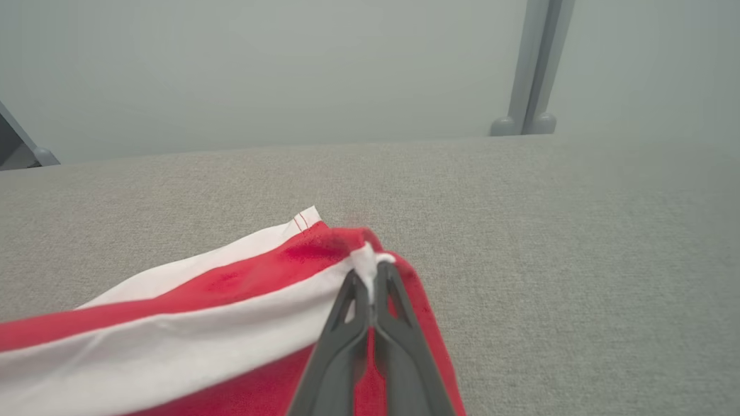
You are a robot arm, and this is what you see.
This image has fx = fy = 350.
the spot at (x=382, y=120) camera distance (metres): 0.64
nearer of the spot at (x=643, y=253) and the spot at (x=370, y=36): spot at (x=643, y=253)
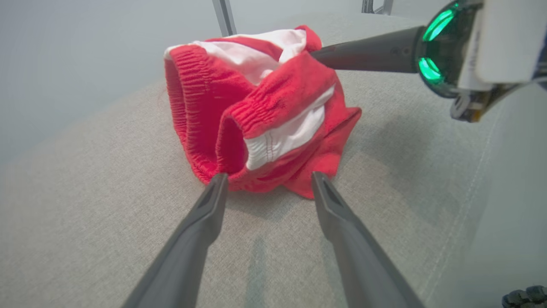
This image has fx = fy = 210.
the spot at (x=388, y=244) camera distance (metres): 0.15
nearer of the garment at (x=260, y=111) and the spot at (x=99, y=162): garment at (x=260, y=111)
